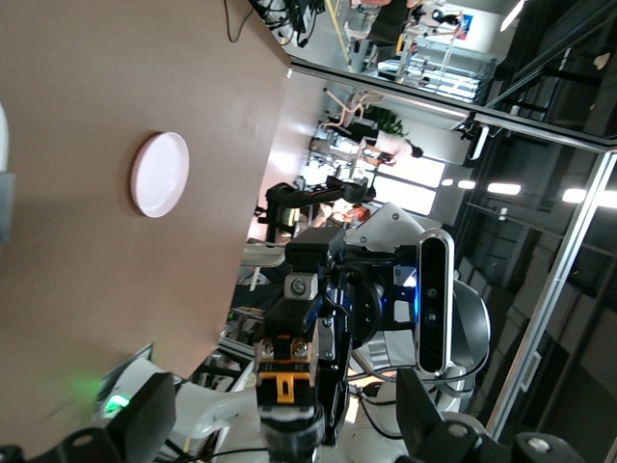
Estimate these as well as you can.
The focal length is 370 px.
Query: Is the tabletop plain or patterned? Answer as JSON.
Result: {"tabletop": "plain"}
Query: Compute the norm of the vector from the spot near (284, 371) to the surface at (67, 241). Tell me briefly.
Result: 55.3 centimeters
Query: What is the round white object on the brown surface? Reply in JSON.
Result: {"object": "plate"}
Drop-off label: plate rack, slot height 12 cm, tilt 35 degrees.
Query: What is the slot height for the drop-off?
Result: 12 cm
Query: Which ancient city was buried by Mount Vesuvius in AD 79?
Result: Pompeii was buried when Mount Vesuvius erupted in AD 79.
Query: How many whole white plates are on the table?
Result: Just one
